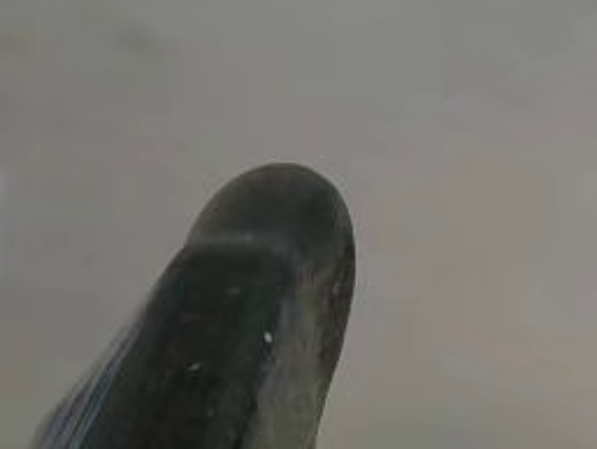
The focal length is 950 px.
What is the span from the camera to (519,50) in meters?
0.49

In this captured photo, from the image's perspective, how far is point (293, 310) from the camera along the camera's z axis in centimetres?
7.5

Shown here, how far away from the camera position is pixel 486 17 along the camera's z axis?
486mm

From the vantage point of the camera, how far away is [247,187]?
0.309 feet

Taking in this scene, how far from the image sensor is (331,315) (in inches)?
3.59
